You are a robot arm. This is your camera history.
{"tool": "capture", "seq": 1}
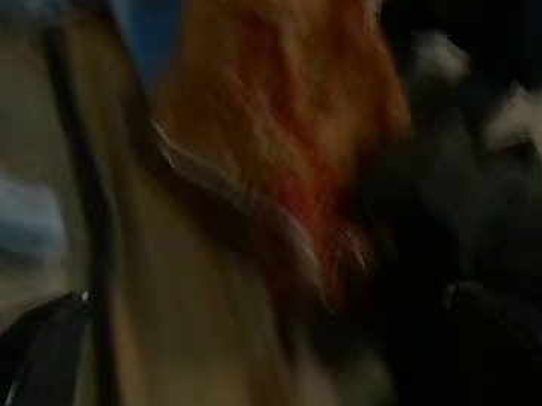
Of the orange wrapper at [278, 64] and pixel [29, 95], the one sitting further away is the orange wrapper at [278, 64].
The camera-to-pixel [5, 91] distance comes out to 5 in.
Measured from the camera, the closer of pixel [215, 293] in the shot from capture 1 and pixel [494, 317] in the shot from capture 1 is pixel [494, 317] in the shot from capture 1.
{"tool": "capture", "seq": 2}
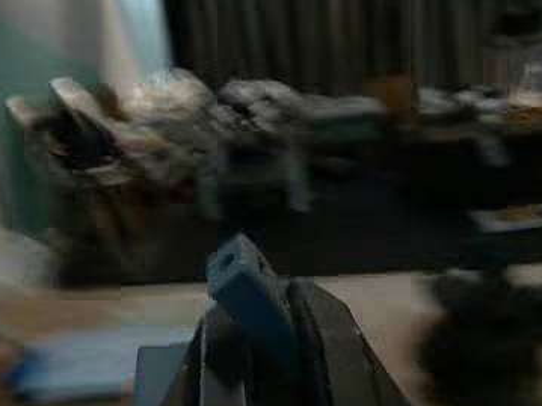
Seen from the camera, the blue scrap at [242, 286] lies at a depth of 3 in.
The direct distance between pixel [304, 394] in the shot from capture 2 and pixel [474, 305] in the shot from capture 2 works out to 9 in.
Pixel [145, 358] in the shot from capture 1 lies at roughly 4 in from the camera.
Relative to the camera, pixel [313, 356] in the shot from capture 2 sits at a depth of 3 in.
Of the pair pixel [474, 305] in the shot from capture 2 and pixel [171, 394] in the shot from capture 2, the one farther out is pixel [474, 305] in the shot from capture 2.
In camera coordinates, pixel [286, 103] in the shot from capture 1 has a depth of 6 in.
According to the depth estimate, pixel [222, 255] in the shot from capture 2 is 4 in from the camera.
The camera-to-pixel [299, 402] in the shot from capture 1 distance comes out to 5 in.
